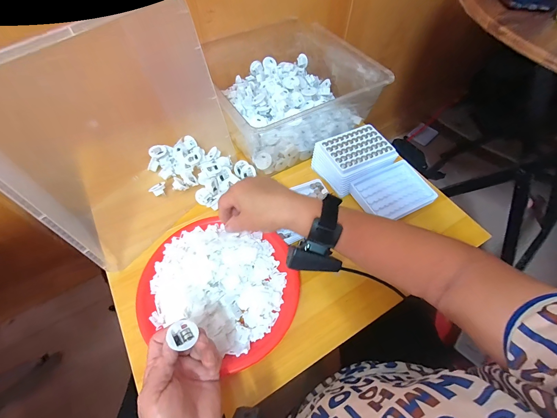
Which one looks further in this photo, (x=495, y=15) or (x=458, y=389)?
(x=495, y=15)

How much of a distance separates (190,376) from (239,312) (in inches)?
4.23

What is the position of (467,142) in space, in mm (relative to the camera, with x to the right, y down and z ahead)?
(868, -306, 1253)

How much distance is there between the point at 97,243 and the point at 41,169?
0.137 metres

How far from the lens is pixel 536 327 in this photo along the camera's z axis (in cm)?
20.4

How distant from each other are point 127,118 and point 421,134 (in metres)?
1.254

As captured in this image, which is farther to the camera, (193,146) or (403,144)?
(403,144)

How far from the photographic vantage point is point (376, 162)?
19.89 inches

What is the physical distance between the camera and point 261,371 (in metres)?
0.361

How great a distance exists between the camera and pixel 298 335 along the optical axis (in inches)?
14.90

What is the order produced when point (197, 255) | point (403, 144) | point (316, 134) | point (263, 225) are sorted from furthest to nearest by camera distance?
point (403, 144), point (316, 134), point (197, 255), point (263, 225)

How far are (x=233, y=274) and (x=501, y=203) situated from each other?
42.75 inches

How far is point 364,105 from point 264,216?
1.139 feet

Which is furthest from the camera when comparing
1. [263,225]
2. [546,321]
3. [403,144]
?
[403,144]

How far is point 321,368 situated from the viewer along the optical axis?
0.507m

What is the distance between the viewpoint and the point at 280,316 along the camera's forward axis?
0.390m

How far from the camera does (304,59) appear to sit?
25.79 inches

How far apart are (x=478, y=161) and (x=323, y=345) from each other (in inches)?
51.04

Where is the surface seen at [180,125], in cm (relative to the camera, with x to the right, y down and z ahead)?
(-20.0, -17.2, 56.1)

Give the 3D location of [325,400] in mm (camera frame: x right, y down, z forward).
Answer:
(55, 221, 315)

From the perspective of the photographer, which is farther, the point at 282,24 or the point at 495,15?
the point at 282,24

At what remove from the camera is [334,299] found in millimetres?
408

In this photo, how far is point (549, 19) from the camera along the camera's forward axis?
444 mm
